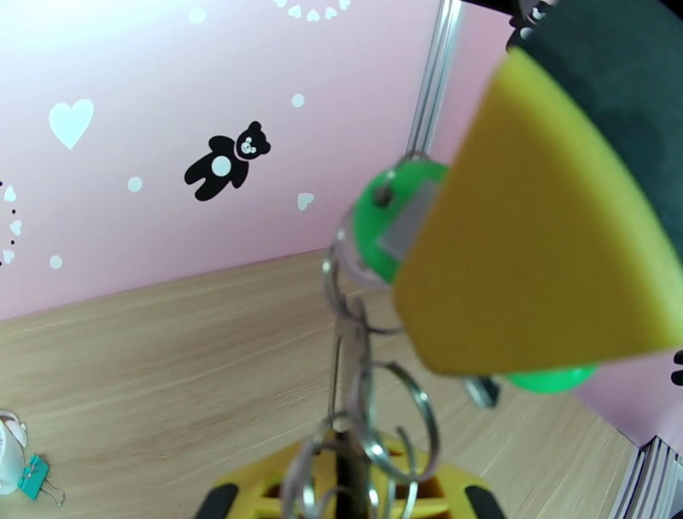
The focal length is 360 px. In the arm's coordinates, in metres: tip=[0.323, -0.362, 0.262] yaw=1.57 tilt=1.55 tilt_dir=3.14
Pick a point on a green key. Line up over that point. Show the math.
Green key: pixel (379, 225)
Going straight down, the gripper lands at: (358, 444)
Gap right in the image ≈ -0.010 m (measured parallel to the ground, though from here the point appears right of the landing spot)
Gap up in the image ≈ 0.000 m
Image right, in the arm's axes = (cos(yaw), sin(yaw)) = (cos(1.57), sin(1.57)) = (0.001, 1.000)
Image up, in the arm's axes = (-sin(yaw), cos(yaw)) = (-1.000, 0.001)
Move = gap right × image right + gap up × image up = -0.010 × (0.001, 1.000) + 0.000 × (-1.000, 0.001) = (0.000, -0.010) m
New position = tip + move = (0.323, -0.362) + (0.000, -0.010) = (0.323, -0.372) m
Distance to move = √(0.000² + (-0.010)²) = 0.010 m
Already lined up (within 0.02 m)? 0.010 < 0.02, so yes
